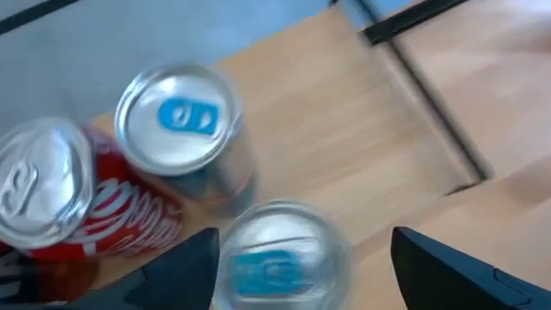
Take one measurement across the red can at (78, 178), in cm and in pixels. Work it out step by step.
Real span ≈ 6.2 cm
Edge pixels: (78, 127), (78, 259)
Apparent span = 259 − 127 = 132 px
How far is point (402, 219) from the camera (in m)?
0.257
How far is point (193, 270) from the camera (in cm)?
8.2
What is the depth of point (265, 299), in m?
0.119
